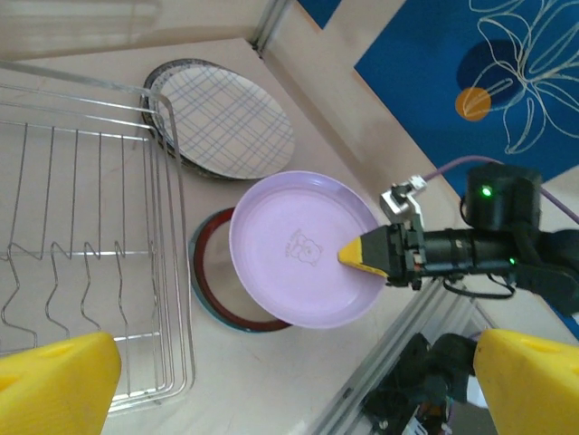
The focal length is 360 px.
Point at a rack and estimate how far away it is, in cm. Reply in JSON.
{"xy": [93, 251], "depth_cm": 45.4}
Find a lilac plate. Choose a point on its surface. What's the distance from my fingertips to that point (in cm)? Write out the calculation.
Where the fingertips would meet: pixel (296, 349), depth ≈ 9.4 cm
Lilac plate: pixel (296, 217), depth ≈ 45.2 cm
Forward = object depth − fingertip depth = 45.2 − 9.4 = 35.8 cm
Right of the fingertips ≈ 0.6 cm
Down from the fingertips ≈ -3.4 cm
Straight-line distance = √(forward² + right² + down²) = √(35.8² + 0.6² + (-3.4)²) = 36.0 cm
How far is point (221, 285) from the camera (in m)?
0.525
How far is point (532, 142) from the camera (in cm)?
61.4
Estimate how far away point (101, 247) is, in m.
0.470
